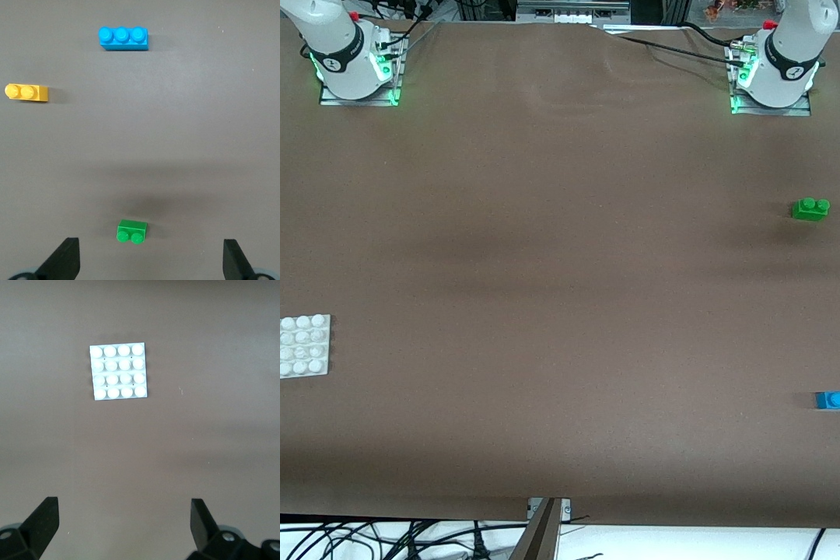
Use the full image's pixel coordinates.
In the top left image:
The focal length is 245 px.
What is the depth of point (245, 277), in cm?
11.5
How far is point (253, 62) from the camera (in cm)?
52.4
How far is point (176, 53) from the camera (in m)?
0.521
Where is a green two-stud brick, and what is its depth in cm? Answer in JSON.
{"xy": [132, 231], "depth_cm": 53.8}
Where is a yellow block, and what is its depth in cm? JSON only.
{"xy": [26, 92], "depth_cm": 48.5}
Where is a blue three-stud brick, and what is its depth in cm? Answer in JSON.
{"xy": [123, 38], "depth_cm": 46.7}
